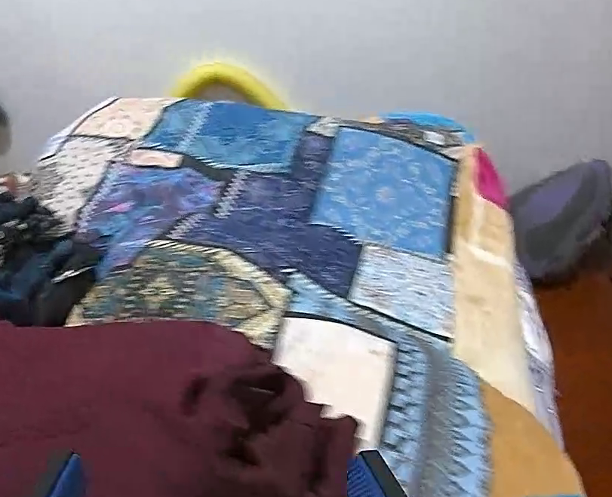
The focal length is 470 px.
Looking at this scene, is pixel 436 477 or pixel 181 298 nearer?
pixel 436 477

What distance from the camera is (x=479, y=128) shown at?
142.5 centimetres

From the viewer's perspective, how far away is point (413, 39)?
1286 mm

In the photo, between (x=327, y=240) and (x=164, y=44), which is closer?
(x=327, y=240)

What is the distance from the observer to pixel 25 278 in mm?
410

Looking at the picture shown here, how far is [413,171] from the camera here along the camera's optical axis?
0.701 m

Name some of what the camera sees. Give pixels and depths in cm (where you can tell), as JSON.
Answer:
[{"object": "maroon garment", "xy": [136, 433]}, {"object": "bedspread", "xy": [302, 207], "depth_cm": 65.1}]

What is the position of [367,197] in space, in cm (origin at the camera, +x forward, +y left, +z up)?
(67.6, -9.0, 7.5)

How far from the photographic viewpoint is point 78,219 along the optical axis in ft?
1.936

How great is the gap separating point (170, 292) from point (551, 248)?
1203 mm

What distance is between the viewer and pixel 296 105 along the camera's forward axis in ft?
4.754

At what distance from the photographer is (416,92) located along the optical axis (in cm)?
138.6

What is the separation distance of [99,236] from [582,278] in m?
1.425

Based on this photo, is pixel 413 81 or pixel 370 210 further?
pixel 413 81

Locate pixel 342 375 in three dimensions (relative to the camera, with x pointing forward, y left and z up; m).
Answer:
(0.320, -0.027, -0.088)

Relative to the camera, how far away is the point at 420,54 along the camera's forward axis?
1313mm

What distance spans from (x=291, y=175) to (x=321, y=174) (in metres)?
0.043

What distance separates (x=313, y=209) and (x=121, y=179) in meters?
0.282
